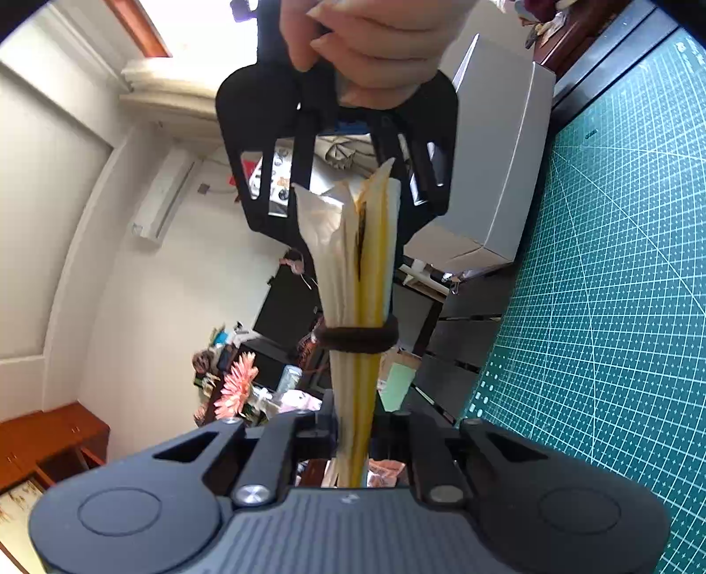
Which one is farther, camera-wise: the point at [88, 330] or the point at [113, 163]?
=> the point at [88, 330]
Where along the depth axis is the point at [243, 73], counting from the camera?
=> 0.11 metres
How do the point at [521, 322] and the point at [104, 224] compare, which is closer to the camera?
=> the point at [521, 322]
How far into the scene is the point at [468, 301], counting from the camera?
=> 0.42 metres
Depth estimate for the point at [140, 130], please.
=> 1.83 metres
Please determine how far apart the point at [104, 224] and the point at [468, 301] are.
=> 2.74 metres
